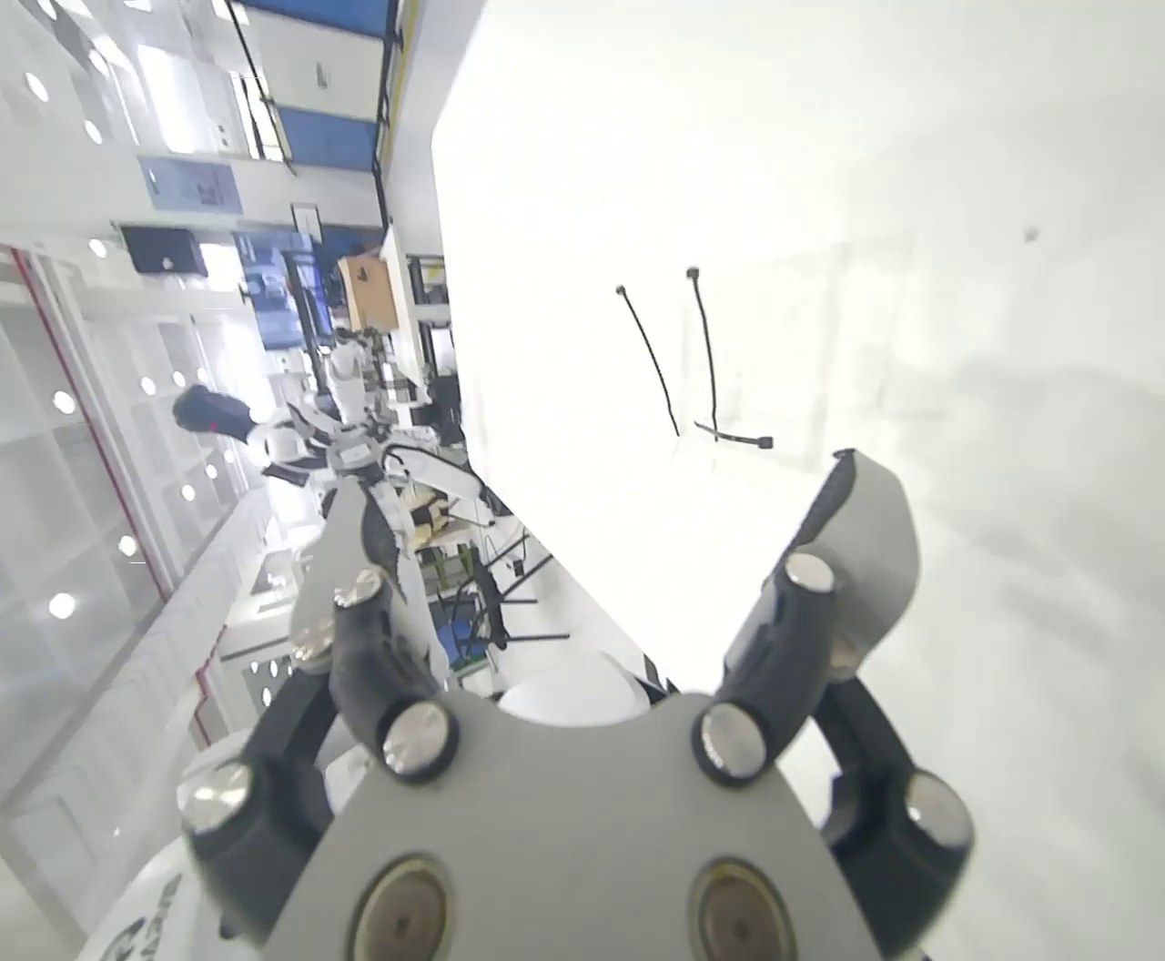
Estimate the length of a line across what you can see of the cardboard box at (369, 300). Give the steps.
True size ≈ 33.6 cm
Opposite edges: (361, 255), (375, 329)
Size in pixels = sqrt((375 - 361)^2 + (329 - 255)^2) = 75 px
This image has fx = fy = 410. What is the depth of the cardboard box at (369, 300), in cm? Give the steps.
Depth = focal length * true size / size in pixels = 410 * 33.6 / 75 = 183.7 cm
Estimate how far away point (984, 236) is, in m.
0.122
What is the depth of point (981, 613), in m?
0.138
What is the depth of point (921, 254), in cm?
13.7
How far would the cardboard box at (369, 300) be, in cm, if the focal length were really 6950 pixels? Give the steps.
Depth = focal length * true size / size in pixels = 6950 * 33.6 / 75 = 3113.6 cm
